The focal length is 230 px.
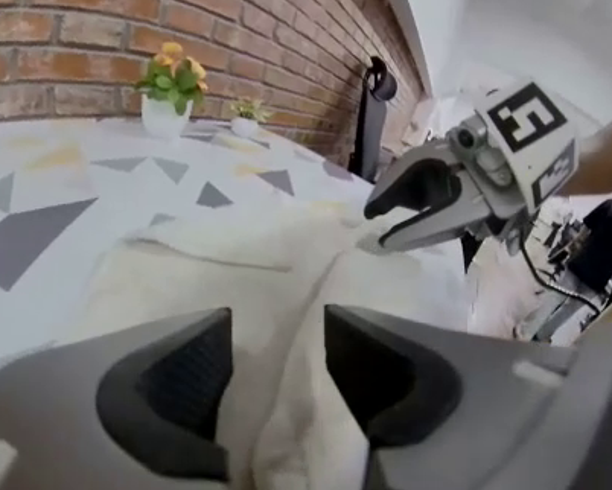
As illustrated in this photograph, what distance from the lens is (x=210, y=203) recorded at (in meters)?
0.223

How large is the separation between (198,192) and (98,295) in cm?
15.4

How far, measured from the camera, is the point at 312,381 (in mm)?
130

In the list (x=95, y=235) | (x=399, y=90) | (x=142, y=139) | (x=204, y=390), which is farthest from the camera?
(x=399, y=90)

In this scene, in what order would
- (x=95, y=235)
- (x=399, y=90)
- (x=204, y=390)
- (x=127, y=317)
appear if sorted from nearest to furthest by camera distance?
(x=204, y=390), (x=127, y=317), (x=95, y=235), (x=399, y=90)

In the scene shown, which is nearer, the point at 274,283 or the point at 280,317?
the point at 280,317

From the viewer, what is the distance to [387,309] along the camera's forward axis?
20.1 centimetres

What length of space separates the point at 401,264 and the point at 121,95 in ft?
1.735

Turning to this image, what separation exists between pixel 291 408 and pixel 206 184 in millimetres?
234

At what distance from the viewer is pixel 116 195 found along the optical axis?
169mm

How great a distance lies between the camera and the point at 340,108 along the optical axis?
92.9 cm

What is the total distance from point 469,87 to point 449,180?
3.359 meters

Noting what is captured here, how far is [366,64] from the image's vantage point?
86.6cm

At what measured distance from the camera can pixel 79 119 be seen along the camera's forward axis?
239 mm

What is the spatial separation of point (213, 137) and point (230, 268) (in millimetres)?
333

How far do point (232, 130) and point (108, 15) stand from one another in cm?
33.0

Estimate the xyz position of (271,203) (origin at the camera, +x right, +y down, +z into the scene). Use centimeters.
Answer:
(-4.1, -5.0, 27.1)

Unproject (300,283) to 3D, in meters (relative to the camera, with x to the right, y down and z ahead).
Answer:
(-0.004, 0.032, 0.188)

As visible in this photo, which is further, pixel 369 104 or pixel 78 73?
pixel 369 104

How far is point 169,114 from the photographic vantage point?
0.886 ft

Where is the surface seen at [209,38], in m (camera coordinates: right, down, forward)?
(-0.193, -0.423, 0.323)

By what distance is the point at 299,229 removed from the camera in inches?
9.85

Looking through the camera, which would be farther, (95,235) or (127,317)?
(95,235)
